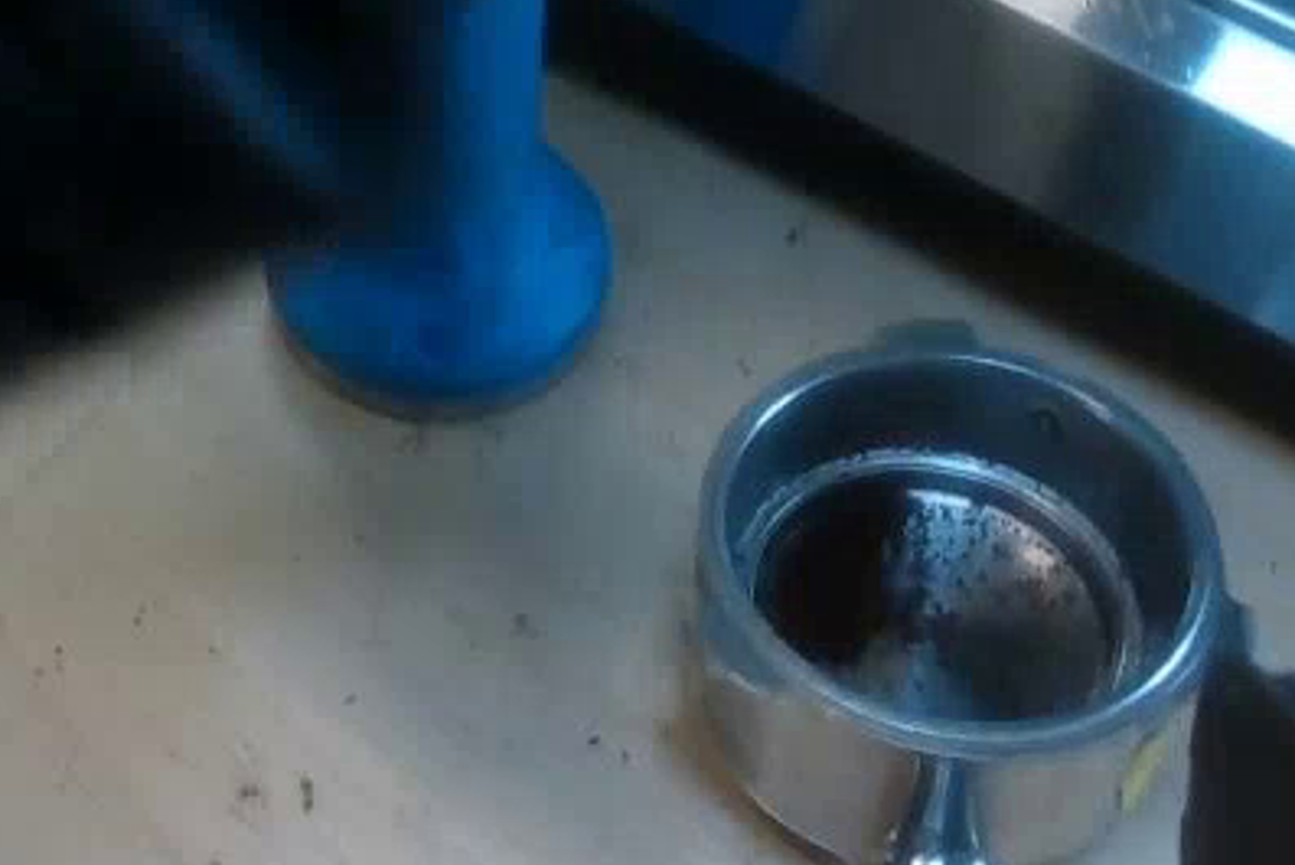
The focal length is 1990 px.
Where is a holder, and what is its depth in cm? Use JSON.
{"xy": [963, 602], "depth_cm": 24.7}
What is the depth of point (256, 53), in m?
0.123
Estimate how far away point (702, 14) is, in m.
0.291
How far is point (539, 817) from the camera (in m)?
0.250
